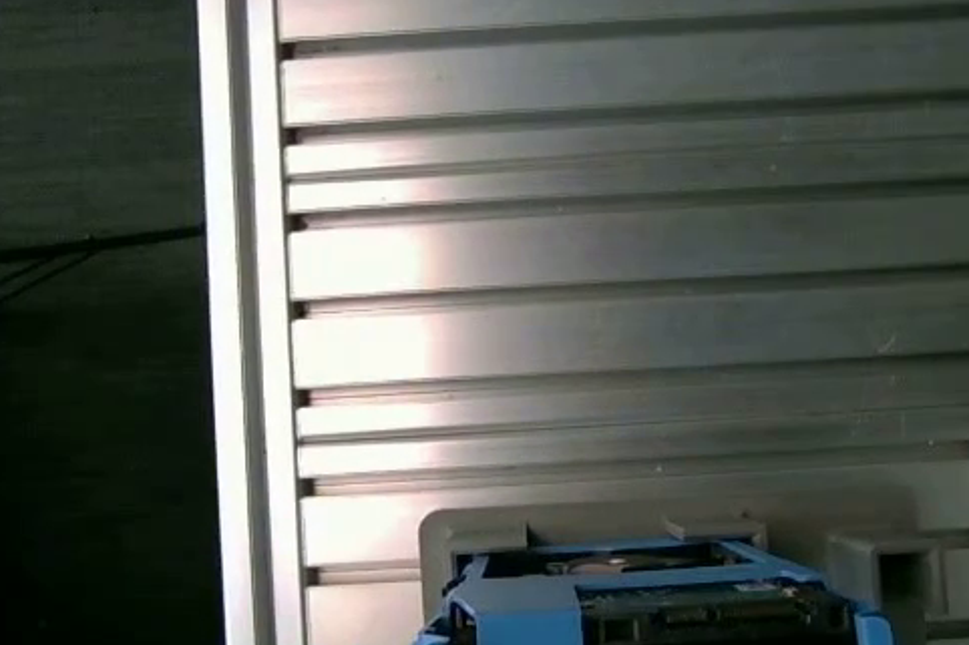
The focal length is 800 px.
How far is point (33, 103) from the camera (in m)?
1.16
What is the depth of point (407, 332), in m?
0.35
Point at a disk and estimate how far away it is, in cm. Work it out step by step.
Position in the image: (702, 633)
Endpoints: (420, 630), (884, 618)
Apparent size = √((884 − 420)² + (630 − 618)²) = 464 px
Real size ≈ 11.2 cm
Distance from the camera = focal length × real size / apparent size = 800 × 11.2 / 464 = 19.3 cm
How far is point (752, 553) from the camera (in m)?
0.28
